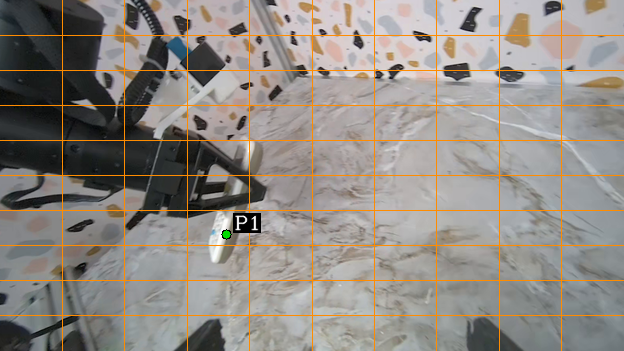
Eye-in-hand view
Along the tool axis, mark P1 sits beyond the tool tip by 16.8 cm.
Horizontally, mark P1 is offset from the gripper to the left.
